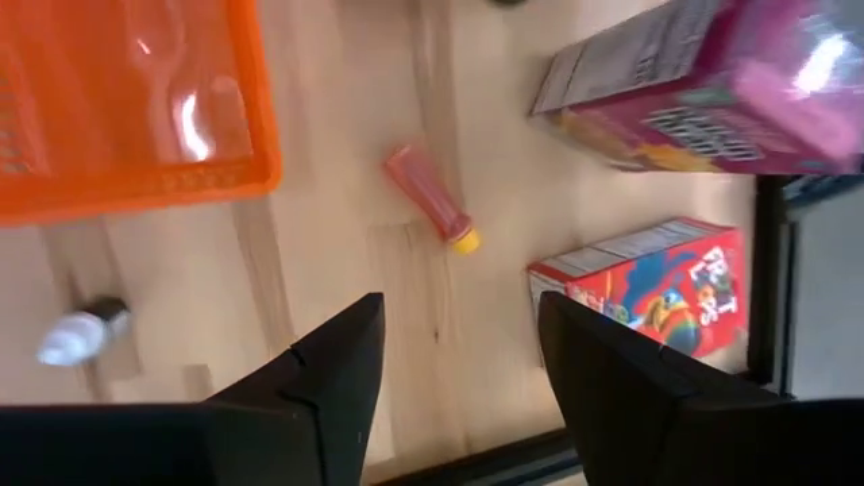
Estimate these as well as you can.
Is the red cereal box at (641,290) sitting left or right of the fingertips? The answer is right.
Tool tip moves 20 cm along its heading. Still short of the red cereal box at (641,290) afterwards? no
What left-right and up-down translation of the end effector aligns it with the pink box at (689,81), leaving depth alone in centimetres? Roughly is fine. 8 cm right and 5 cm up, roughly.
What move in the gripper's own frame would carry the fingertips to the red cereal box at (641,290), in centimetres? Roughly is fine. The gripper should go 10 cm right, 5 cm down and 12 cm forward.
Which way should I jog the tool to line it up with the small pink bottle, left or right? Looks like left.
